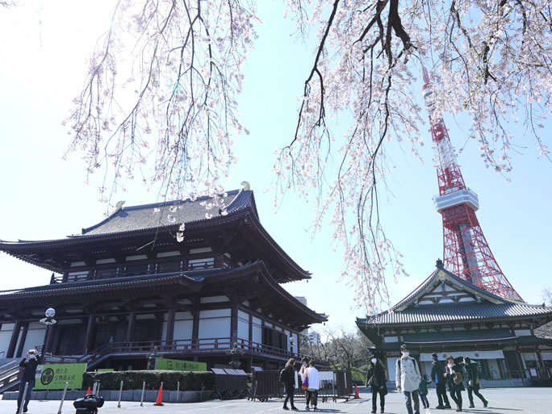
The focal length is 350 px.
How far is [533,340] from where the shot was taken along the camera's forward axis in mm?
22039

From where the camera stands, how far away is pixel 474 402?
11.3m

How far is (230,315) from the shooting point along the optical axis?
56.1 feet

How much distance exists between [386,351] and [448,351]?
12.4 ft

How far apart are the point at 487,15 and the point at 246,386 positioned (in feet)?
48.1

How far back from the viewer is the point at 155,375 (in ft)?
38.0

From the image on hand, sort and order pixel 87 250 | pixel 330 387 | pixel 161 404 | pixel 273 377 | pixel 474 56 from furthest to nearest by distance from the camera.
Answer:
pixel 87 250 → pixel 330 387 → pixel 273 377 → pixel 161 404 → pixel 474 56

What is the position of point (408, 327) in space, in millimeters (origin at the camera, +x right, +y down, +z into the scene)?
(8986, 8176, 24338)

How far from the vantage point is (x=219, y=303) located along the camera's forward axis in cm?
1756

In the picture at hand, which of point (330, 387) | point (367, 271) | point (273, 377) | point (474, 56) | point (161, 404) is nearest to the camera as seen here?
point (474, 56)

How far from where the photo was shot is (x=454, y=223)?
5270cm

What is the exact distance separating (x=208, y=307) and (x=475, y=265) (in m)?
46.4

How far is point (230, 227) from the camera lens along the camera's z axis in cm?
1855

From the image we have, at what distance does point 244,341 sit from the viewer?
16940 millimetres

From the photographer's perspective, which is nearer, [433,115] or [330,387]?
[433,115]

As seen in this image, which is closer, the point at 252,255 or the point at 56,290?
the point at 56,290

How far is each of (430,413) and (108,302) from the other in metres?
15.6

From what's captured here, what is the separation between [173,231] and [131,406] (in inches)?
405

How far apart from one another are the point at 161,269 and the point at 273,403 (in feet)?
36.9

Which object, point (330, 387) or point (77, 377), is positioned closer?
point (77, 377)

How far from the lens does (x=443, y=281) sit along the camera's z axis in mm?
26465

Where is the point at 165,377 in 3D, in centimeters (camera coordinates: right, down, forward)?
(-361, 557, 1144)

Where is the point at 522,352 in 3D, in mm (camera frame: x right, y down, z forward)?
(15309, 9047, 22530)
